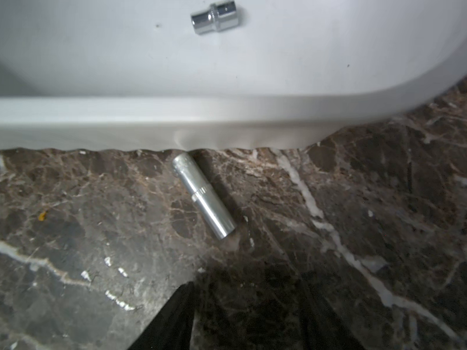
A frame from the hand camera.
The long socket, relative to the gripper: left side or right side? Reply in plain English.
Left, that's it.

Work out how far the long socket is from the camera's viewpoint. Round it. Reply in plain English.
10cm.

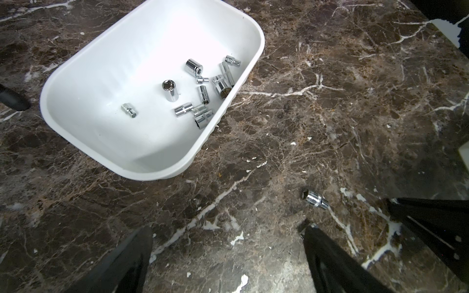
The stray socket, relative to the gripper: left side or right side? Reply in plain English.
Right, that's it.

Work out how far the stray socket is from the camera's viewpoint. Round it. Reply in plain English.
21cm.

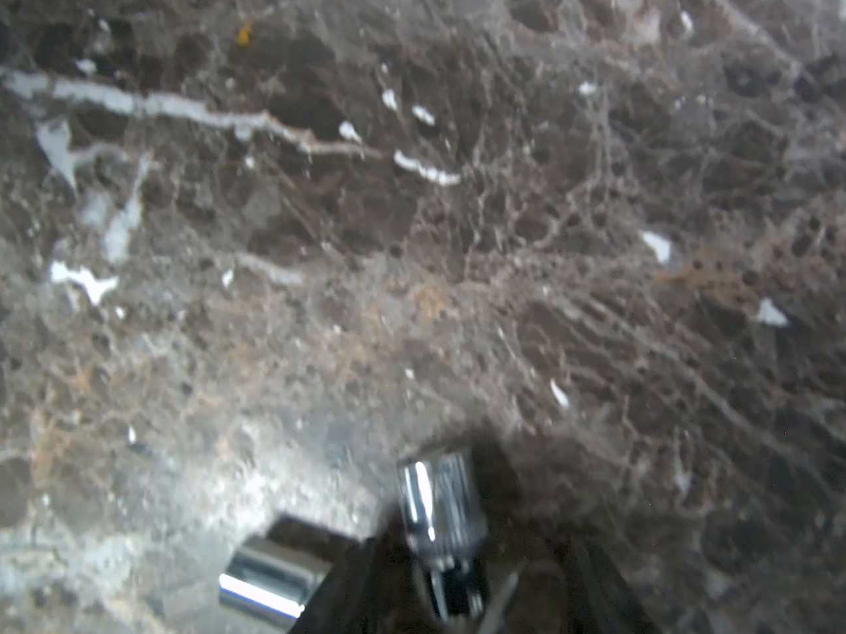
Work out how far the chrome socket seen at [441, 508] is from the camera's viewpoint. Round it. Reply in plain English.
9cm.

